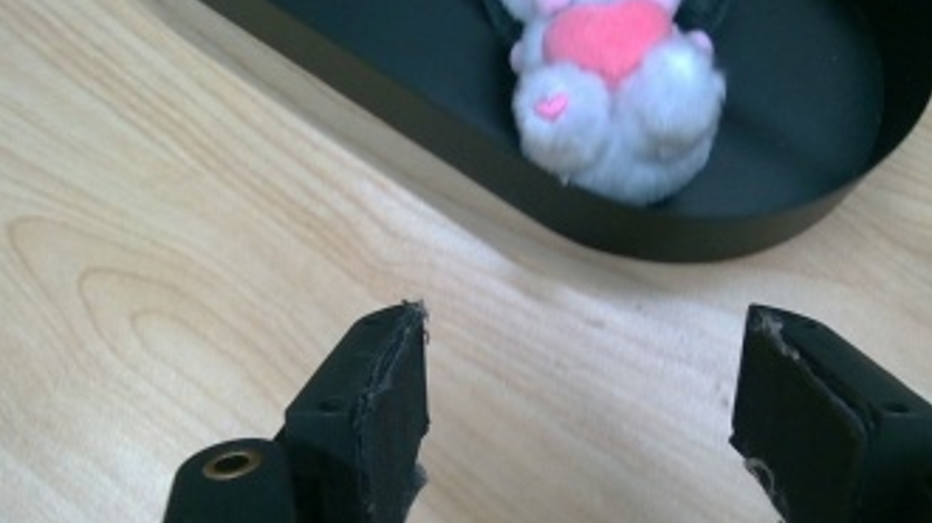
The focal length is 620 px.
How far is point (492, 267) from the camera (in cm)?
18.2
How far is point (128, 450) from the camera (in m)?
0.161
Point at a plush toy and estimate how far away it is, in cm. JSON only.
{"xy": [619, 97], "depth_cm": 14.5}
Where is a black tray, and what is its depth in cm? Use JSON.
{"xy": [826, 52], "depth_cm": 20.7}
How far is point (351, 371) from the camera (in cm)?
7.9
